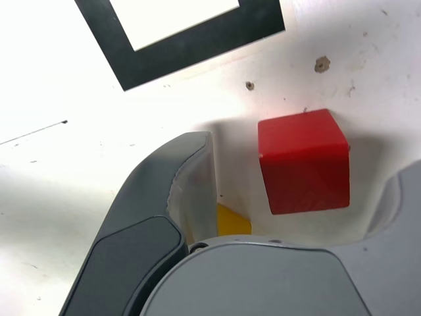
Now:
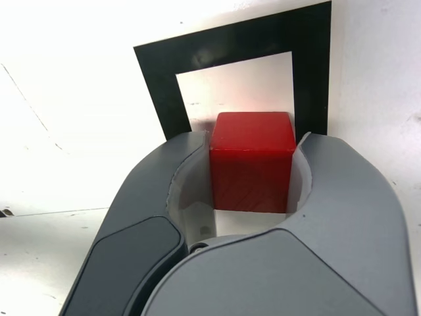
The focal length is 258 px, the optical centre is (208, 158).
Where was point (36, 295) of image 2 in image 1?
[19, 265]
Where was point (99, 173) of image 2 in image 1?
[23, 75]
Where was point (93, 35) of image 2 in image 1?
out of view
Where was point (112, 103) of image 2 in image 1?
out of view
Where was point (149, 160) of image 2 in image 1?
moved
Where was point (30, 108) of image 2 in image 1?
out of view
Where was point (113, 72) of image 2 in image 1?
out of view
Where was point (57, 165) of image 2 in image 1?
out of view
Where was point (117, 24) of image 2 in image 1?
out of view
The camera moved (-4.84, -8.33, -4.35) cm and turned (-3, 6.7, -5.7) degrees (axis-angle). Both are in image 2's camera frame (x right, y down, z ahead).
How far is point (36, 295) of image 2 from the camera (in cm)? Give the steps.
In image 1: (19, 265)
Lens distortion: small
With the camera's turn undone = (19, 265) rotated by (3, -6.7, 5.7) degrees = (-38, 237)
Shift in x = -38 - 36 = -74 px
Pixels from centre = -38 - 208 = -246 px
Depth = (focal length * move right - pixels from centre * move ahead) / shift = (258 * (-4.84) - (-246) * (-4.35)) / (-74) = (-1248.72 - 1070.1) / (-74) = -2318.82 / (-74) = 31.3 cm
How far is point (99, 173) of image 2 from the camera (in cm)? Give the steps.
In image 1: (23, 75)
Lens distortion: small
With the camera's turn undone = (23, 75) rotated by (3, -6.7, 5.7) degrees = (-20, 29)
Shift in y = 29 - 173 = -144 px
Pixels from centre = 29 - 158 = -129 px
Depth = (focal length * move down - pixels from centre * move ahead) / shift = (258 * (-8.33) - (-129) * (-4.35)) / (-144) = (-2149.14 - 561.15) / (-144) = -2710.29 / (-144) = 18.8 cm
